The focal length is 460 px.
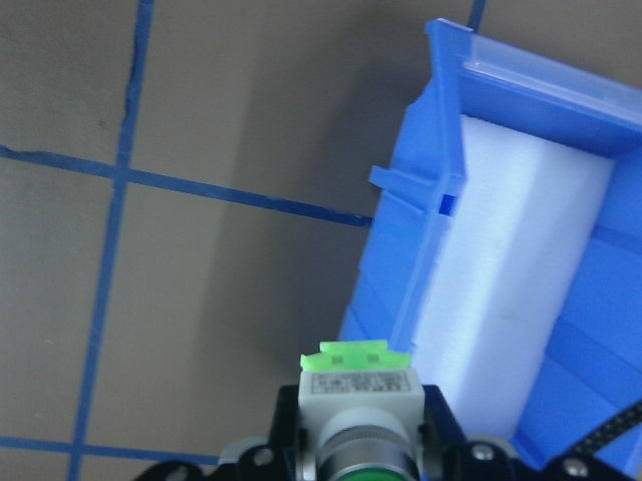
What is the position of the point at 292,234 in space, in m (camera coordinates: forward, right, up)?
(0.374, -0.026, 0.004)

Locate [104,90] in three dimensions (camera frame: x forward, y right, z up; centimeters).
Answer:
(32.7, -15.6, 10.6)

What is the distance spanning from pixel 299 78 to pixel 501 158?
17.4cm

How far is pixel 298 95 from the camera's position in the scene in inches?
13.71

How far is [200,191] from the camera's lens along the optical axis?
1.162 feet

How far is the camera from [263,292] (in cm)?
38.2

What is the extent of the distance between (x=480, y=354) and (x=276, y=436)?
33.6 cm

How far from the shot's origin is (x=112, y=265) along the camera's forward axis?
357 mm

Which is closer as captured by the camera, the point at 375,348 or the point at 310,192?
the point at 375,348

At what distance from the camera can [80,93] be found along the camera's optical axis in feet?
1.07

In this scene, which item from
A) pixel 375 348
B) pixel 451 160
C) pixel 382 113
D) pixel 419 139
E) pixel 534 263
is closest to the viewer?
pixel 375 348

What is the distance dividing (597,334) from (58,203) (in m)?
0.43

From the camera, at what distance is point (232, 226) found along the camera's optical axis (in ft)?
1.20

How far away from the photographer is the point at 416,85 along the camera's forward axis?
0.36 meters

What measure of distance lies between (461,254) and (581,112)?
0.14 metres

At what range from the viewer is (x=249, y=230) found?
1.206ft

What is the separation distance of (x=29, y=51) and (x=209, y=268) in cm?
19.4

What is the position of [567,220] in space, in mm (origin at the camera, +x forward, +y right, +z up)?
(399, 208, 16)

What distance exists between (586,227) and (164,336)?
370 millimetres

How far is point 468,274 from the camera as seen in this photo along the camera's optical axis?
0.40m

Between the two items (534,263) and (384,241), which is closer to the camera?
(384,241)

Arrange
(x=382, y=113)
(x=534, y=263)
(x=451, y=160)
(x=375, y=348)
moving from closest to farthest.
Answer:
(x=375, y=348)
(x=451, y=160)
(x=382, y=113)
(x=534, y=263)

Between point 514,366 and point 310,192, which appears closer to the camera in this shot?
point 310,192
